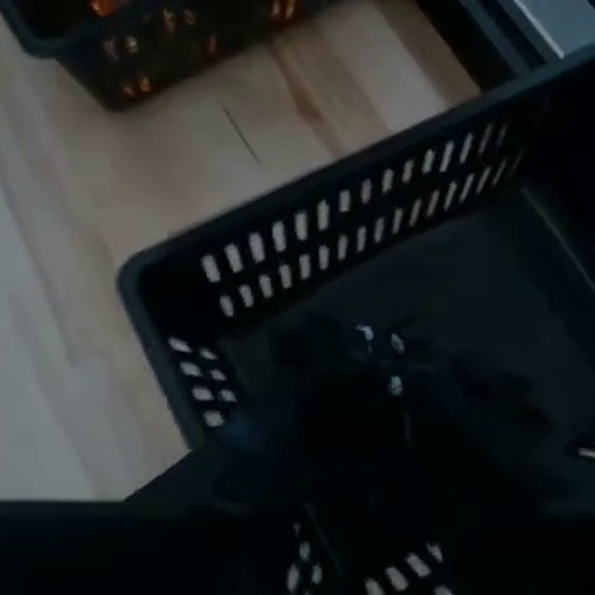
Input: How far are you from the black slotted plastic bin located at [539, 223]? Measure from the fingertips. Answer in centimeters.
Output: approx 12.2 centimeters
